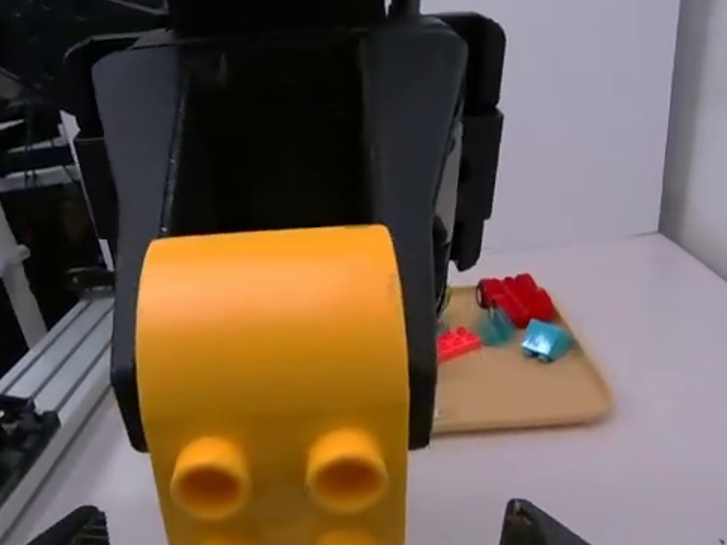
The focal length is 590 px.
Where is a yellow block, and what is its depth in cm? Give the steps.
Position in the image: (274, 395)
Edge pixels: (144, 430), (407, 415)
Span in pixels = √((407 - 144)² + (430 - 415)²) = 263 px
Actual span ≈ 3.0 cm
Depth = focal length × actual span / span in pixels = 590 × 3.0 / 263 = 6.7 cm
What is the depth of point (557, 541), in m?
0.08
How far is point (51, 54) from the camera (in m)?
0.21
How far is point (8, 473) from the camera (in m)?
0.47
